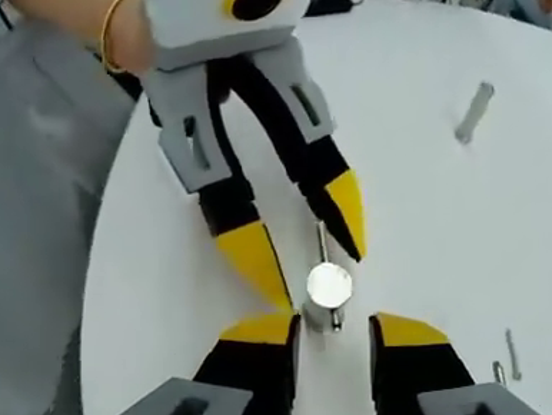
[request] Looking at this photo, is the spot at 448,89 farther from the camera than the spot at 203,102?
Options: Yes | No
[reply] Yes
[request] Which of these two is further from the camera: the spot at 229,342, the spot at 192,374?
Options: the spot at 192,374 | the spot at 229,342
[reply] the spot at 192,374
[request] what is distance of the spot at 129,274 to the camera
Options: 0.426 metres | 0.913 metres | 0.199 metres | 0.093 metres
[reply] 0.199 metres
